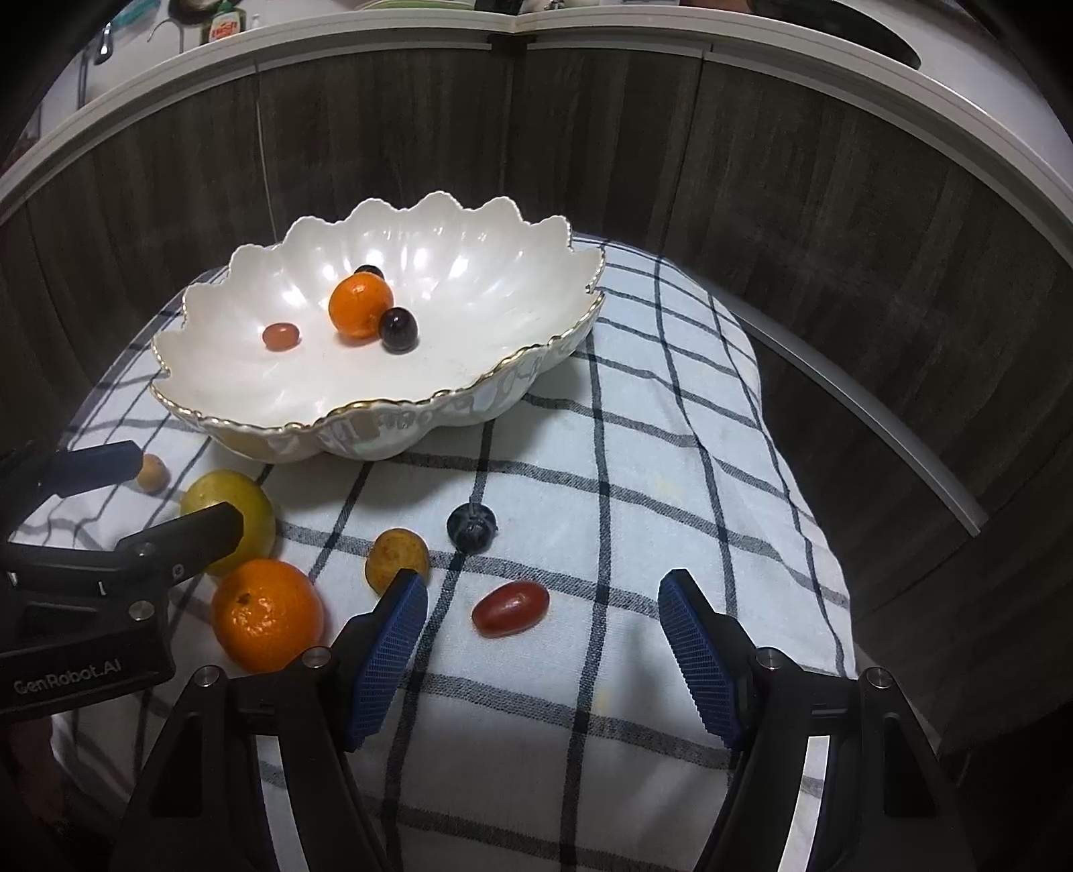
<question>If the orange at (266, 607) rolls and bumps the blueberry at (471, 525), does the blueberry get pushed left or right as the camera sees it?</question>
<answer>Right</answer>
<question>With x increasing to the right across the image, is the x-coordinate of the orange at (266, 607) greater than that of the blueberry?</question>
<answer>No</answer>
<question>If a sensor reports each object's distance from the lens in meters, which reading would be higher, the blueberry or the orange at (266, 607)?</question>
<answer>The blueberry</answer>
